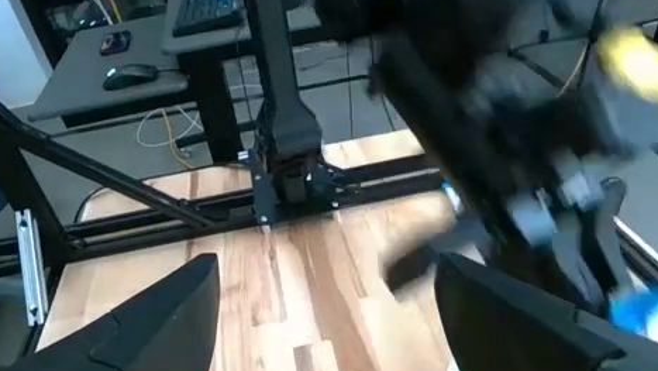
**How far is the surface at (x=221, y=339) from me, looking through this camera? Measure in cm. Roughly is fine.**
It's roughly 53 cm from the lens.

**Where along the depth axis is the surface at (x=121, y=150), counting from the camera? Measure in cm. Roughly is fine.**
I'd say 261 cm.

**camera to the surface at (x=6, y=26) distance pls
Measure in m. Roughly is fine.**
Approximately 2.81 m.

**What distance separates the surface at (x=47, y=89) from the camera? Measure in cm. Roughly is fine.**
Close to 104 cm.

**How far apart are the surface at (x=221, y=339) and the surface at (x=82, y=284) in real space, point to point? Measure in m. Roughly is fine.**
About 0.24 m.

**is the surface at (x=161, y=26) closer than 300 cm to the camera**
Yes

